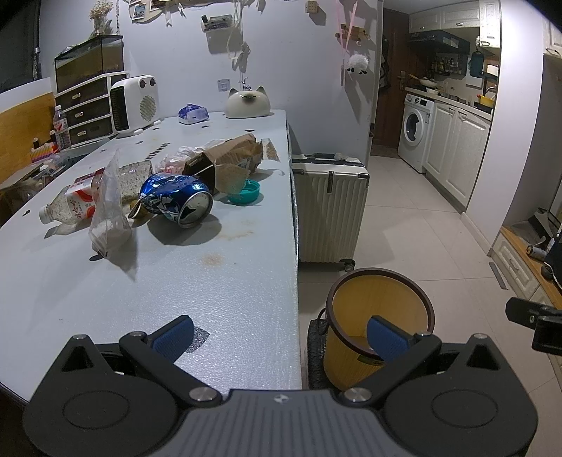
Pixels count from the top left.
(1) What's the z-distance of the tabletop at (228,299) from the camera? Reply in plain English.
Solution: From the lens, the tabletop at (228,299) is about 234 mm away.
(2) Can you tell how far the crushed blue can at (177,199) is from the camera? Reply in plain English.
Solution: The camera is separated from the crushed blue can at (177,199) by 280 mm.
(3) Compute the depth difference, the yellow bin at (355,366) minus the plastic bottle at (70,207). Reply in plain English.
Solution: The depth gap between the plastic bottle at (70,207) and the farther yellow bin at (355,366) is 203 mm.
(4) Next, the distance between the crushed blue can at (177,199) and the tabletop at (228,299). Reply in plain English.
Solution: A straight line from the crushed blue can at (177,199) to the tabletop at (228,299) would be 134 mm long.
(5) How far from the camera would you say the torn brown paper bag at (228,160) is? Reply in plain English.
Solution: Measured from the camera, the torn brown paper bag at (228,160) is 378 mm away.
